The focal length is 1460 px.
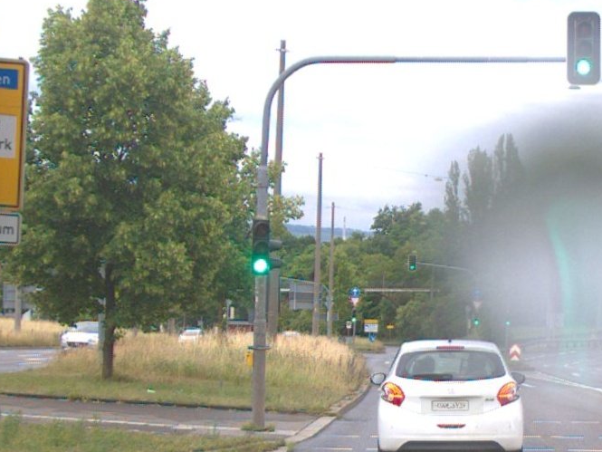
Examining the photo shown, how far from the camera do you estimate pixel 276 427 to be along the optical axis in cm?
2254

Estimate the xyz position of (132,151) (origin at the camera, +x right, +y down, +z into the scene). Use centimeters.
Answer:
(-349, -146, 3139)

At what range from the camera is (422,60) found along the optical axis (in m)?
22.5

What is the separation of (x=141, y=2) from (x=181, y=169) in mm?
3761

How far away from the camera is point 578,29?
72.0ft

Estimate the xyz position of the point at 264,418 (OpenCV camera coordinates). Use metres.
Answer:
(-0.56, 2.84, 22.69)

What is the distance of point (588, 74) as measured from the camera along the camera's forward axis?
21.9 meters

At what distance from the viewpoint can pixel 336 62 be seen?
22580mm

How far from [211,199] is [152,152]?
64.0 inches

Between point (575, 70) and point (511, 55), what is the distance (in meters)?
1.01

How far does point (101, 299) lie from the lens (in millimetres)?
33316

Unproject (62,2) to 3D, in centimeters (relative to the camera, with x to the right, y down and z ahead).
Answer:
(-514, -459, 3286)

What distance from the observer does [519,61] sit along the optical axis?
22.4 m

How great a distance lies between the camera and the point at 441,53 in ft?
73.8

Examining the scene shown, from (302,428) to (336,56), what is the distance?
5.50 m

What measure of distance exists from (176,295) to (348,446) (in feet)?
45.9

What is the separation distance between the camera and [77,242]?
3107 centimetres
